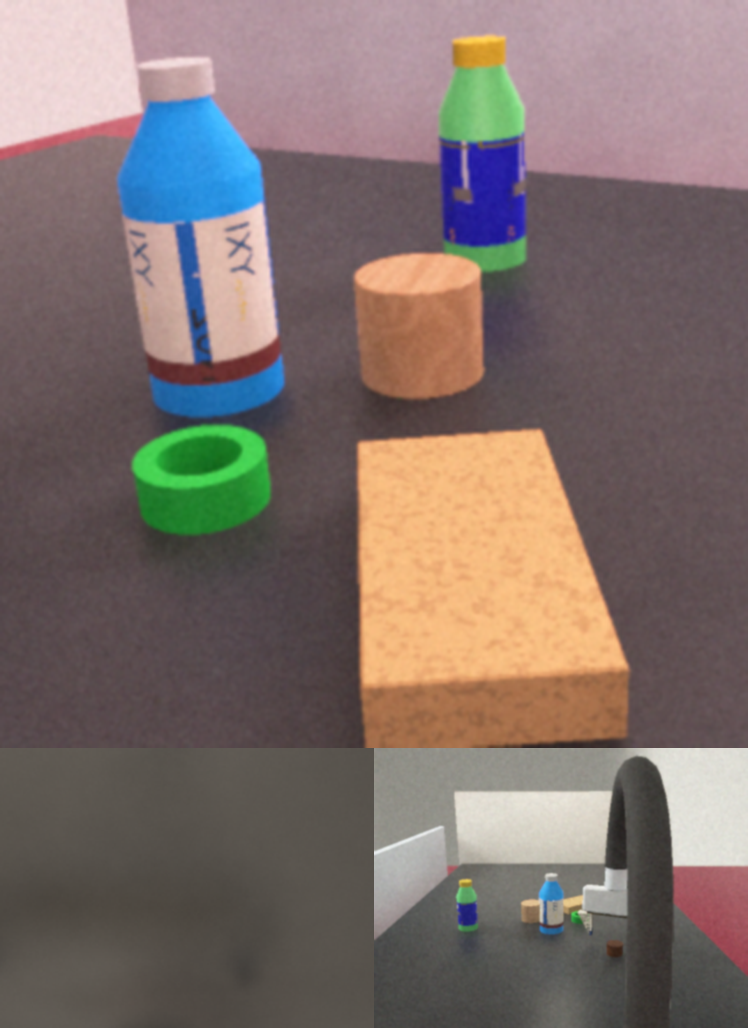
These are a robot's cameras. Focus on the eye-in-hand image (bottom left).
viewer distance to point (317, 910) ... 13 centimeters
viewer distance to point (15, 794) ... 11 centimeters
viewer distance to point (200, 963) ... 13 centimeters
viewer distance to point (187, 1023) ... 14 centimeters
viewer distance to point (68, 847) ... 12 centimeters
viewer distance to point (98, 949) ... 13 centimeters
